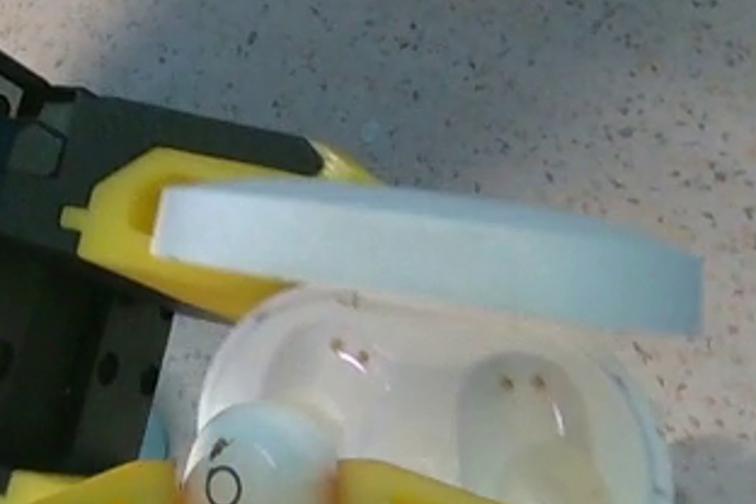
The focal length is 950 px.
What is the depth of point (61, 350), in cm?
17.2
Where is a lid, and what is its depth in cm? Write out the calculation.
Location: (398, 243)
Endpoints: (161, 206), (701, 287)
Apparent size = sqrt((701 - 161)^2 + (287 - 206)^2) = 546 px
True size: about 5.4 cm
Depth = focal length * true size / apparent size = 950 * 5.4 / 546 = 9.4 cm
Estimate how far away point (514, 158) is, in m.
0.300
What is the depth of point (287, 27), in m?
0.355
